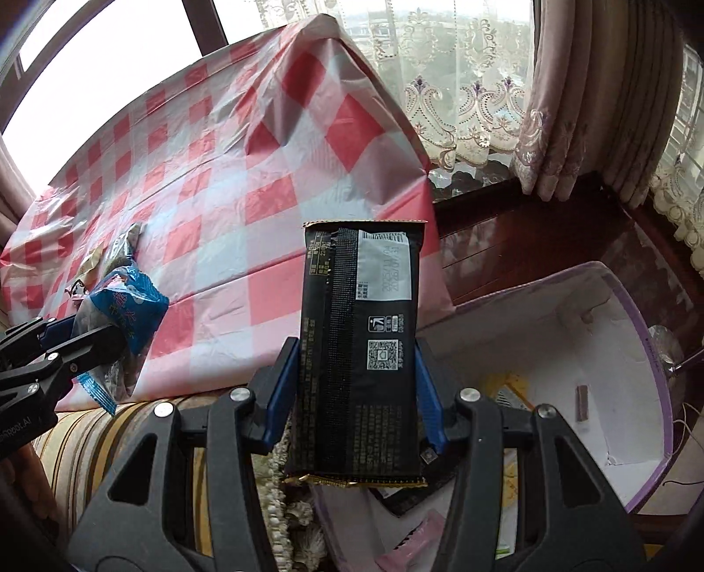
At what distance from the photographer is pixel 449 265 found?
37.55 inches

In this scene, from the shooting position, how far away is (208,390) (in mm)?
164

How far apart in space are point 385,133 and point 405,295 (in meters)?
0.153

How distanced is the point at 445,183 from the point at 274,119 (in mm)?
870

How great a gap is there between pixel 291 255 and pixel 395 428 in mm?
157

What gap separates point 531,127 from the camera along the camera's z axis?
71.6 centimetres

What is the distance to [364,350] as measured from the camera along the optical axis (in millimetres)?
115

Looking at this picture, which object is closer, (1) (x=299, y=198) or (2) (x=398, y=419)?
(2) (x=398, y=419)

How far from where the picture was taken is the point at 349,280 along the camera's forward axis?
12.8 centimetres

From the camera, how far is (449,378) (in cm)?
8.9

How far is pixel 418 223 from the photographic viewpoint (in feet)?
0.461

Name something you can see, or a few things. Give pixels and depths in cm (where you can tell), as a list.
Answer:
- box [634, 335]
- black wrapper [359, 348]: 11.5 cm

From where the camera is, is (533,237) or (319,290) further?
(533,237)

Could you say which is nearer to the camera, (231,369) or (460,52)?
(231,369)

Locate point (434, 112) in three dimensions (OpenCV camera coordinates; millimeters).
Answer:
(271, -554, 789)

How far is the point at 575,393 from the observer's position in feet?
0.731

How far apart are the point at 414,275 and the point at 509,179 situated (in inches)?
43.07

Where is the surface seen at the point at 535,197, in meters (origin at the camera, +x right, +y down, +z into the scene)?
(0.796, -0.338, 0.978)
